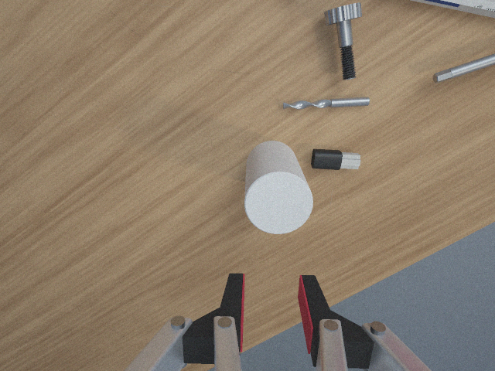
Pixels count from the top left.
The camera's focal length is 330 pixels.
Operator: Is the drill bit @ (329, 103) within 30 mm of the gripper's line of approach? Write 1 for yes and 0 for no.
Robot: 0
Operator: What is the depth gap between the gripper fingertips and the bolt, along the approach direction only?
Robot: Close to 135 mm.
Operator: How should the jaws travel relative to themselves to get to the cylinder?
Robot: 6 mm right, 14 mm up and 72 mm forward, gripper frame.
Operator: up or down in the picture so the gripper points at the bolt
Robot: Shift up, then it points at the bolt.
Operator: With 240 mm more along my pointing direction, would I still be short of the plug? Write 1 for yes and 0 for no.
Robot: 0
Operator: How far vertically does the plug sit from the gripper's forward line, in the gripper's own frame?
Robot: Moving 13 mm up aligns it.
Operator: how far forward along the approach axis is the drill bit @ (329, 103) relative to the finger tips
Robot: The drill bit @ (329, 103): 146 mm.
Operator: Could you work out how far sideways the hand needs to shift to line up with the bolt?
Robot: From here, 54 mm right.
